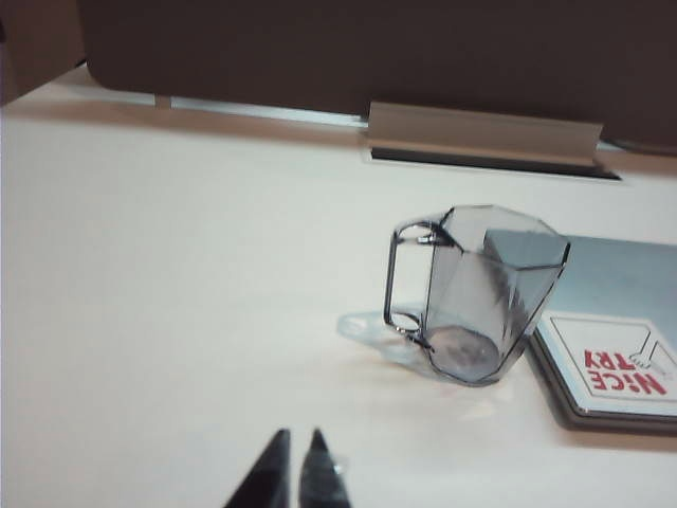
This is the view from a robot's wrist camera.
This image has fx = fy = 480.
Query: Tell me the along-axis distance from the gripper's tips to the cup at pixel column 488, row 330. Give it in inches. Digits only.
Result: 6.7
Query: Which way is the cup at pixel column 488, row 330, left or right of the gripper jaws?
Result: right
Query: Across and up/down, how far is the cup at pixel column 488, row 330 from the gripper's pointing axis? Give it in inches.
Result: 3.7 to the right, 4.1 down
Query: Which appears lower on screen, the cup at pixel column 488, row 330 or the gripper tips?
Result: the gripper tips
